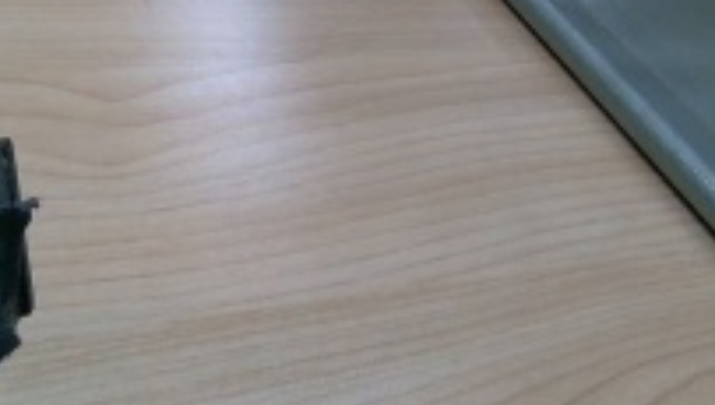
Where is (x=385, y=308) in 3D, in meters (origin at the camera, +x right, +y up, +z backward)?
(0.006, -0.023, -0.167)

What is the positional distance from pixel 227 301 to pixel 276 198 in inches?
1.31

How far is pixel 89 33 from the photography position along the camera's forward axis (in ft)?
0.71

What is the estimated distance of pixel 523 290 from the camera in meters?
0.18

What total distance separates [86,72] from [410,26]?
4.16 inches

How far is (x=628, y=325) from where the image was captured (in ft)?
0.58

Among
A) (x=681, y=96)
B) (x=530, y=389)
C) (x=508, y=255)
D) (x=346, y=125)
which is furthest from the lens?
(x=681, y=96)

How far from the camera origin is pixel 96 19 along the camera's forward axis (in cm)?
22.4

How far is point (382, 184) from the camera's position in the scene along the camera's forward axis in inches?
7.67

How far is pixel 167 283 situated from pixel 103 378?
25 mm

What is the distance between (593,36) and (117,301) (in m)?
0.19

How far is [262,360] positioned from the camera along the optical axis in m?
0.15

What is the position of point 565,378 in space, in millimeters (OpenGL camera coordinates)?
(43, -36, -163)

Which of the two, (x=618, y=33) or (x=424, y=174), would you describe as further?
(x=618, y=33)

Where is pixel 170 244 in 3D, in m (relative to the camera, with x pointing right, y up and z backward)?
(-0.041, -0.009, -0.168)

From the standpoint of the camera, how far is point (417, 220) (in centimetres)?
18.8

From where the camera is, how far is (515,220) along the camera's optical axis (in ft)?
0.64

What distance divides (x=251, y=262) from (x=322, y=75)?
0.245 ft

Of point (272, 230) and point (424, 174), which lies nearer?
point (272, 230)

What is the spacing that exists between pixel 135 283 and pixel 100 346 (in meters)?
0.02

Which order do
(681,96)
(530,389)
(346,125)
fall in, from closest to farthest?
(530,389) < (346,125) < (681,96)

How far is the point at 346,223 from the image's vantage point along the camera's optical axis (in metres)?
0.18

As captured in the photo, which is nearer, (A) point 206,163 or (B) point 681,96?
(A) point 206,163
